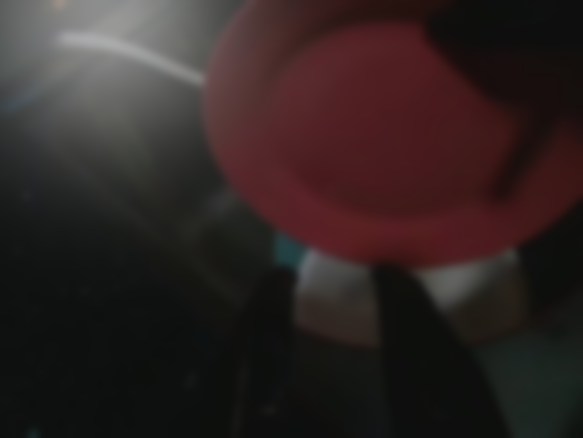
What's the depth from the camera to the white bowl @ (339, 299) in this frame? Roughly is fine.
Roughly 299 mm.
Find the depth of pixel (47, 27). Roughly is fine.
Roughly 328 mm.
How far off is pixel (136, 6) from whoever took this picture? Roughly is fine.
Roughly 380 mm.
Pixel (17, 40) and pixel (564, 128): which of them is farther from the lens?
Pixel (17, 40).
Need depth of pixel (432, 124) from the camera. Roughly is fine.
Roughly 212 mm.
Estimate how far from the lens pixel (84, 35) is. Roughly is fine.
Roughly 341 mm.
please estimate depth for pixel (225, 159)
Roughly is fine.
Roughly 237 mm.
